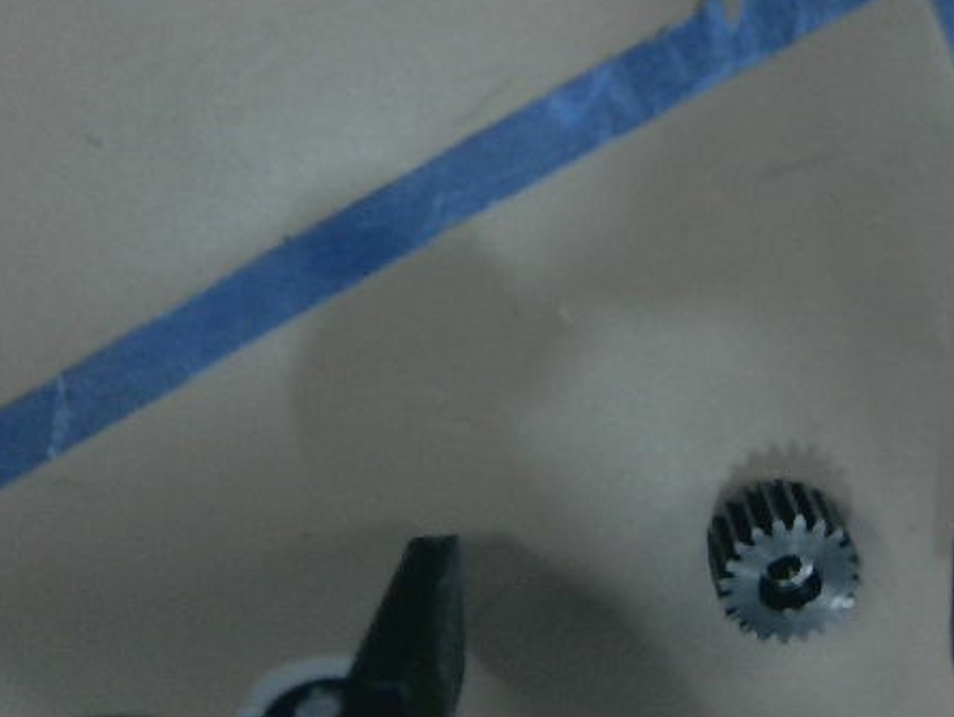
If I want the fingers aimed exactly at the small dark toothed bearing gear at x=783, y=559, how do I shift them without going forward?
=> right: 1.1 cm / up: 0.7 cm
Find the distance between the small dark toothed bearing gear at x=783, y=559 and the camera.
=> about 15.0 cm
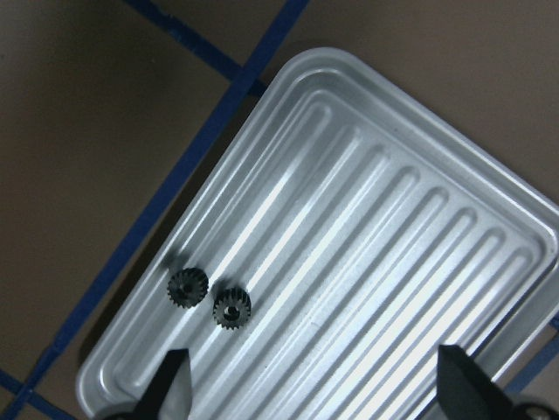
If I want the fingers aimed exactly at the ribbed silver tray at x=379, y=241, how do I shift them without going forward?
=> right: 4.4 cm / up: 3.2 cm
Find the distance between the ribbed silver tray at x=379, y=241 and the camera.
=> about 23.2 cm
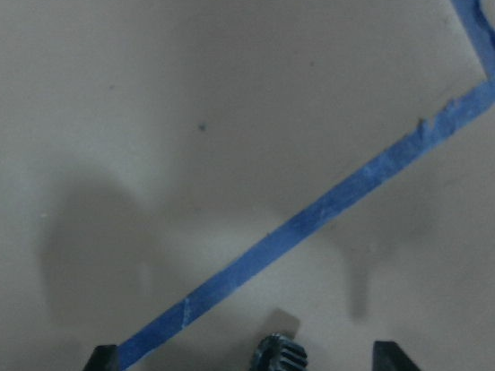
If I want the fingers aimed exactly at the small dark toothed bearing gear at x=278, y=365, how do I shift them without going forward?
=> right: 1.2 cm / down: 0.1 cm
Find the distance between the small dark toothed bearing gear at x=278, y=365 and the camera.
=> about 15.2 cm
